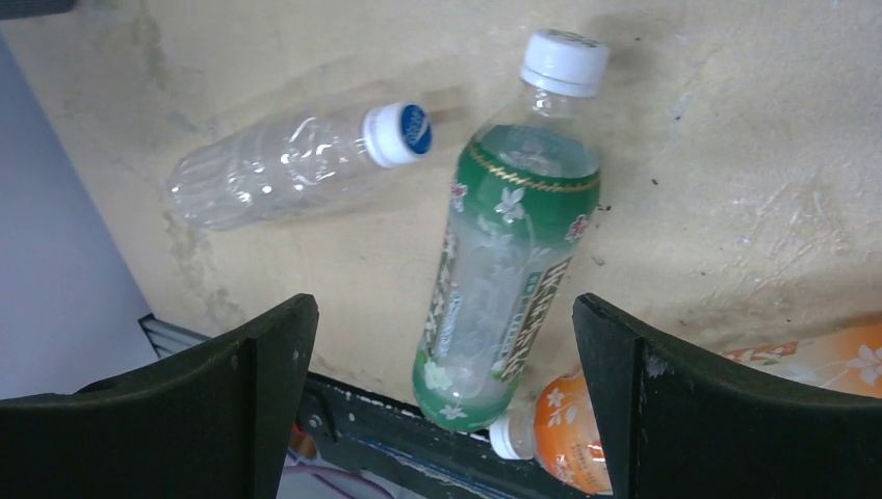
Question: If you convert top-origin pixel y to y-up coordinates using y' = height - y, which has the smaller y', the orange bottle near (582,437) or the green bottle near (511,250)?
Answer: The orange bottle.

Question: From the camera's view, does the orange bottle near (582,437) add to the count of things on the gripper's left side?
Answer: No.

Question: Looking from the bottom of the picture upward, is the orange bottle near (582,437) seen later than the green bottle near (511,250)?
Answer: No.

